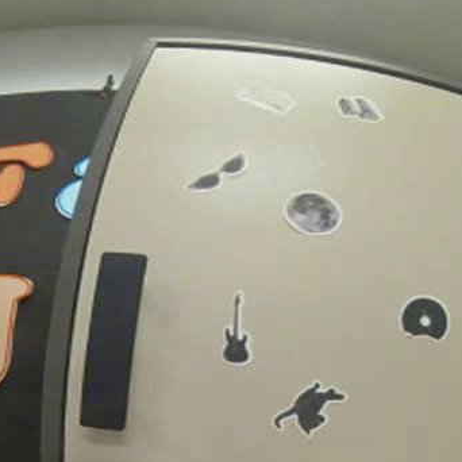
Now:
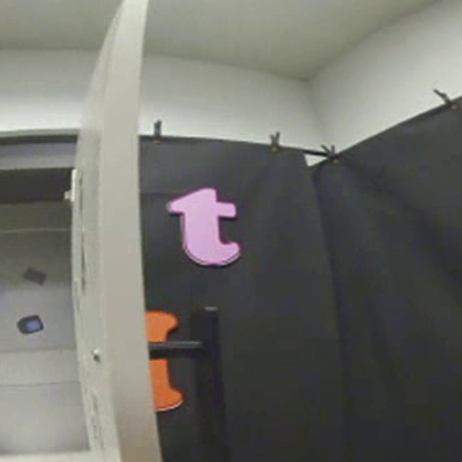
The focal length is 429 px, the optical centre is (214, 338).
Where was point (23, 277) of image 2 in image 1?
hidden
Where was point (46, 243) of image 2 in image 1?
hidden
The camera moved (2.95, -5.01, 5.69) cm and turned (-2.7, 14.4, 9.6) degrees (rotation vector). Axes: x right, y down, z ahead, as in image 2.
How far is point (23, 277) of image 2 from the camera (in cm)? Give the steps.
Match in image 1: hidden, so can't triangulate
Estimated depth: about 82.7 cm
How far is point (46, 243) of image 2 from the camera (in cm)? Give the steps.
Match in image 1: hidden, so can't triangulate
Estimated depth: about 84.7 cm
